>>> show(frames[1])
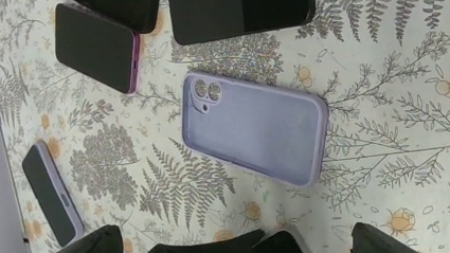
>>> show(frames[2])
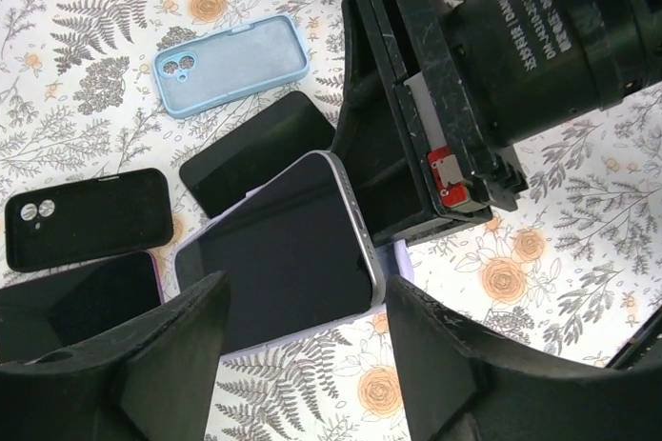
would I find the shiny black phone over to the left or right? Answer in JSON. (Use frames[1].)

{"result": "left"}

